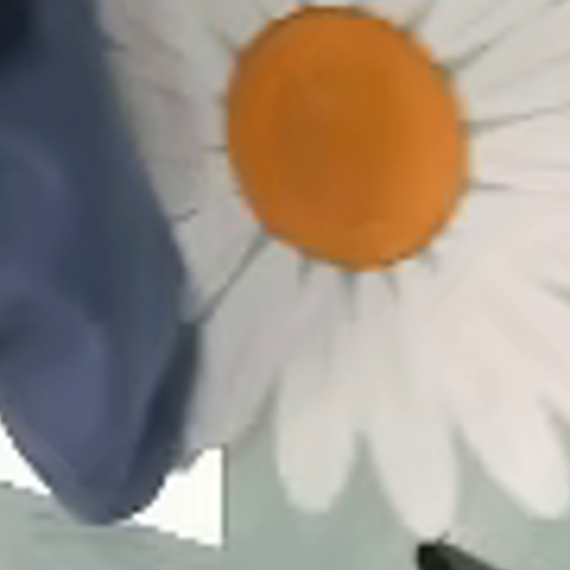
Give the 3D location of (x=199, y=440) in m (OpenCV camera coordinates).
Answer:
(-0.015, 0.027, 0.248)

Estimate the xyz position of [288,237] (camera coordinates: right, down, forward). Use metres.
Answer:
(0.000, -0.007, 0.224)

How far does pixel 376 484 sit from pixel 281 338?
0.028 metres

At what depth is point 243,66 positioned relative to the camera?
0.713 feet

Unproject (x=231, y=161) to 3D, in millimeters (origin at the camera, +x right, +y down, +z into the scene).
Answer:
(-8, -19, 224)

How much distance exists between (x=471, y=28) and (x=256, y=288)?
0.055 meters

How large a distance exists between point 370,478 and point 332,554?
0.70 inches

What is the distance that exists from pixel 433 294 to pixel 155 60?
0.056 m

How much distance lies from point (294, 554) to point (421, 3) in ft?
0.319

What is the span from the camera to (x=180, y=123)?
0.741 feet

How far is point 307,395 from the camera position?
23.4 cm

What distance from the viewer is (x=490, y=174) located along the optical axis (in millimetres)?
205

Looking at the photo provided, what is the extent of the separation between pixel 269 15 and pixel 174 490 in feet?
0.290

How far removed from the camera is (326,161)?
0.217m

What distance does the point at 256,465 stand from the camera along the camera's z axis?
24.4cm

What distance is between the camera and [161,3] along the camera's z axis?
220mm

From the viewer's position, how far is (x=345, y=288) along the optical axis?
0.223 m

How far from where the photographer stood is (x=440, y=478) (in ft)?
0.747
